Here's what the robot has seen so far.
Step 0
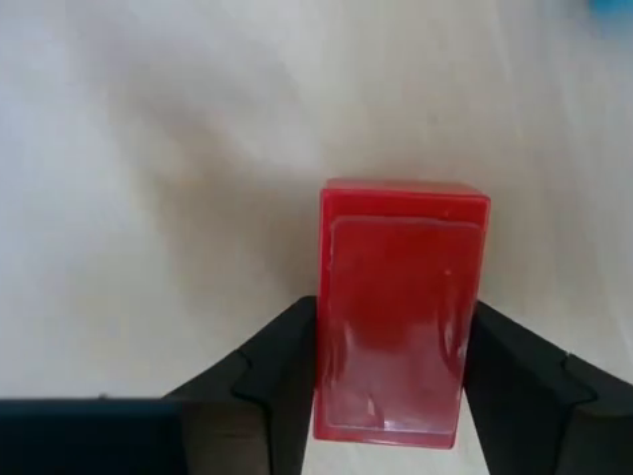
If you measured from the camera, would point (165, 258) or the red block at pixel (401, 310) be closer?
The red block at pixel (401, 310) is the nearer one.
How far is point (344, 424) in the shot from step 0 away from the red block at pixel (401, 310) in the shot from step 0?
That's roughly 31 millimeters.
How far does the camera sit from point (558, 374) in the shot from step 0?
Depth: 64 millimeters.
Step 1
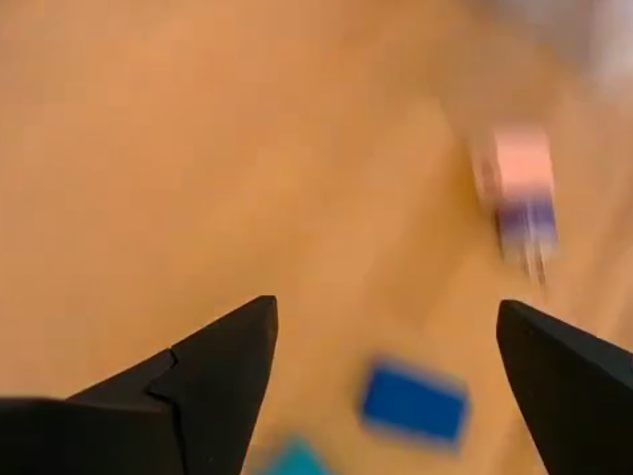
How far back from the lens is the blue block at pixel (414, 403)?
Close to 255 millimeters.
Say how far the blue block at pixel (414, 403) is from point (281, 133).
Roughly 180 millimeters in a straight line.
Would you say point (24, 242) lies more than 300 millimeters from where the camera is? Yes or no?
no
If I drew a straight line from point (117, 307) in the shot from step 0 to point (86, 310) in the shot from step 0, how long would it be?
About 9 millimeters apart.
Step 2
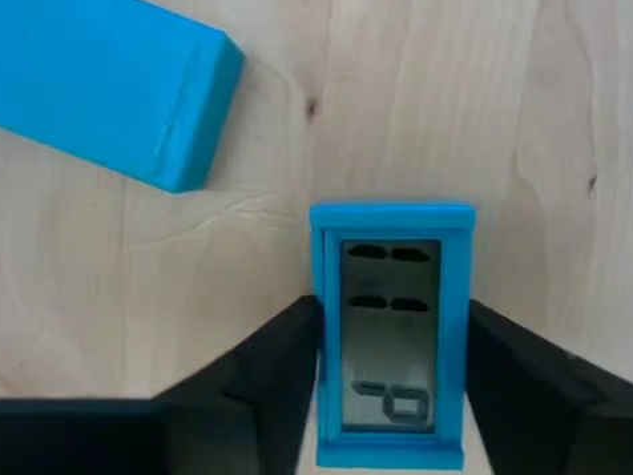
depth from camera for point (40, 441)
It's roughly 38 millimeters from the lens.
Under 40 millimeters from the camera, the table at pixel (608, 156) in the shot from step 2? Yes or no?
no
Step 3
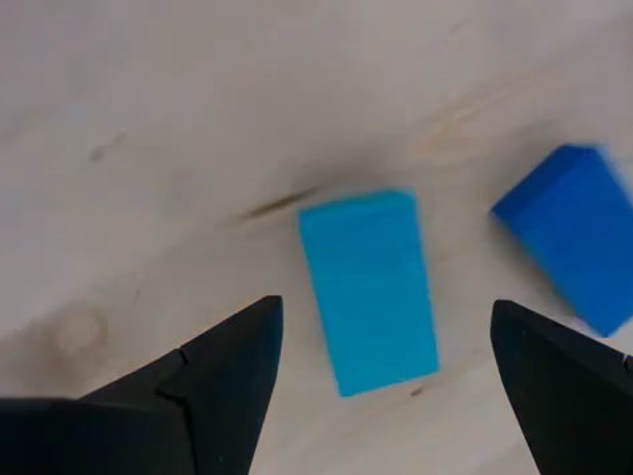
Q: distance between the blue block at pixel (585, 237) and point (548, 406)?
Around 84 millimeters.
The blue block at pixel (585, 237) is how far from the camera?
138 millimeters.
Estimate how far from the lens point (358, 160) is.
Roughly 139 millimeters from the viewpoint.
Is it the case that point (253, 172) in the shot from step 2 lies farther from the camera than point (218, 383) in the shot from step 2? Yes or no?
yes
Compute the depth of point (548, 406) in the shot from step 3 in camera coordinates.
About 77 millimeters.
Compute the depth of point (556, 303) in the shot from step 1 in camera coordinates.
About 302 millimeters from the camera.
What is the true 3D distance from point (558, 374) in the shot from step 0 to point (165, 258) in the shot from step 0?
roughly 95 millimeters
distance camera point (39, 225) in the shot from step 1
Somewhere near 212 millimeters.
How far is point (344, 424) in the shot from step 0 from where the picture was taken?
Point (344, 424) in the shot from step 0 sits about 99 millimeters away.
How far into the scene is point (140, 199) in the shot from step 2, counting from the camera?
Around 101 millimeters.
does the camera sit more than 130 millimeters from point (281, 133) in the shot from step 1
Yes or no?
yes
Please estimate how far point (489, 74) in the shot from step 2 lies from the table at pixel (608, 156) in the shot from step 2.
Roughly 32 millimeters.
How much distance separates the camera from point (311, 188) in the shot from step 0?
107 millimeters, roughly.
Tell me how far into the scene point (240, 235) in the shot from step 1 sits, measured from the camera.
240 millimeters from the camera.
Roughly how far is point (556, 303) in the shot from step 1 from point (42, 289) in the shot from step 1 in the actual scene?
Roughly 319 millimeters.
